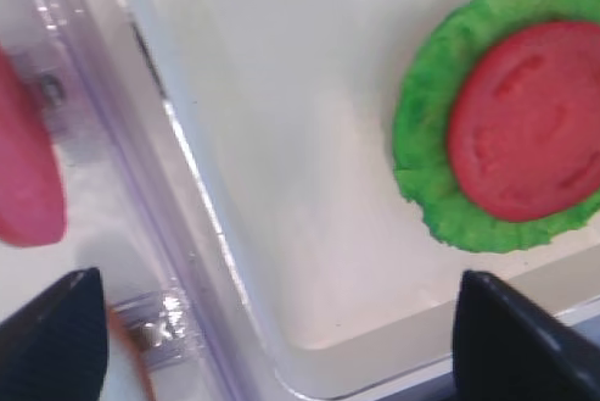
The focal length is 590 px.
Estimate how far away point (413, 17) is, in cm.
24.4
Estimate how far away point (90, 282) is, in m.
0.110
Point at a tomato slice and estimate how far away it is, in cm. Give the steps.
Position in the image: (544, 116)
Edges: (496, 216), (592, 23)
Apparent size = √((592 - 496)² + (216 - 23)²) = 216 px
Physical size ≈ 8.4 cm
Depth = focal length · physical size / apparent size = 590 · 8.4 / 216 = 22.9 cm
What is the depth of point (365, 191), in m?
0.269
